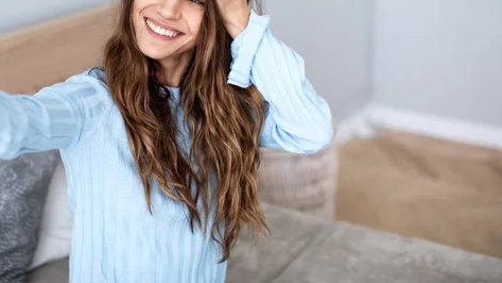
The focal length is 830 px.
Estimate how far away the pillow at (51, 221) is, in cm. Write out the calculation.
Opposite edges: (60, 160), (35, 268)
Physical size ≈ 25.6 cm
Size in pixels = √((60 - 35)² + (268 - 160)²) = 111 px
Depth = focal length × physical size / size in pixels = 830 × 25.6 / 111 = 191.4 cm
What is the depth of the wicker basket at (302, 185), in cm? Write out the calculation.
Opposite edges: (258, 181), (335, 181)
Physical size ≈ 23.9 cm
Size in pixels = 335 - 258 = 77 px
Depth = focal length × physical size / size in pixels = 830 × 23.9 / 77 = 257.6 cm
